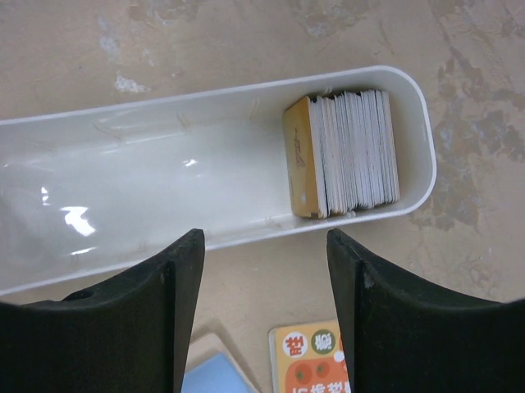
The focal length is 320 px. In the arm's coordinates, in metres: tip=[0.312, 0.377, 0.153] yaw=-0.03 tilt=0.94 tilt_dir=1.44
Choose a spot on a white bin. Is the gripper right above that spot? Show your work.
White bin: pixel (102, 184)
Where the gripper would land: (246, 224)
Offset right in the image ≈ -0.119 m
Offset up in the image ≈ 0.034 m
Image right, in the arm's axes = (cos(yaw), sin(yaw)) = (cos(-0.03), sin(-0.03)) = (1.000, -0.030)
Image up, in the arm's axes = (-sin(yaw), cos(yaw)) = (0.030, 1.000)
Move = offset right × image right + offset up × image up = -0.119 × (1.000, -0.030) + 0.034 × (0.030, 1.000) = (-0.118, 0.038) m
Target = tip + move = (0.312, 0.377) + (-0.118, 0.038) = (0.194, 0.415) m
Distance to move = √((-0.118)² + 0.038²) = 0.124 m
Lined up (within 0.02 m)? 0.124 ≥ 0.02, so no
